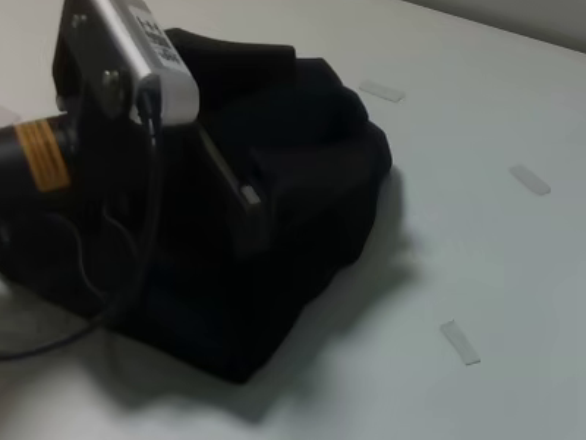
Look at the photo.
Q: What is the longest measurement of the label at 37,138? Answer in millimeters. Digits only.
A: 29
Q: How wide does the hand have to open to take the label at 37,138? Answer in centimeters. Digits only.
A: 1.4
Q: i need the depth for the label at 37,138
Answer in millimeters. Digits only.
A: 371
